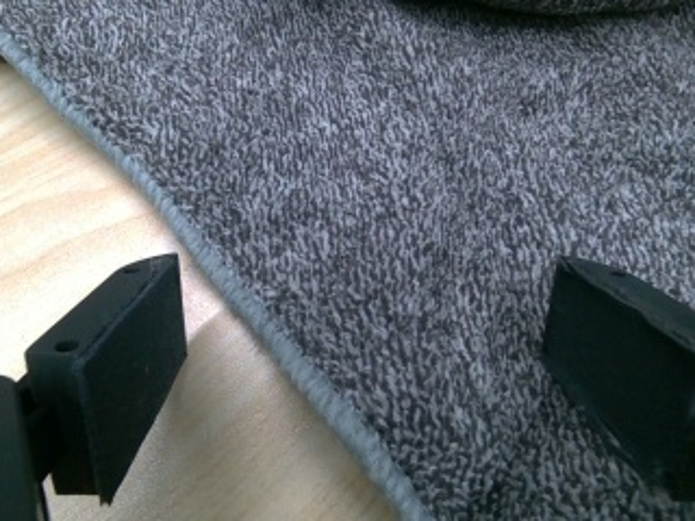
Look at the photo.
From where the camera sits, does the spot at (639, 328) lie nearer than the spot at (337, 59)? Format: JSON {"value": true}
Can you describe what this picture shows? Two black gripper fingers are seen on either side of a speckled dark gray fabric with a lighter stitched edge, lying on a light wood-grain surface.
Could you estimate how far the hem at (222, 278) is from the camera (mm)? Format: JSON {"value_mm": 95}
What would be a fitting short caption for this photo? Gray cloth between gripper fingers
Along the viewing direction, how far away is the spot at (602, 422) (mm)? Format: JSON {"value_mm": 81}
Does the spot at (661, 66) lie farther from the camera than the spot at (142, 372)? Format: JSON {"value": true}
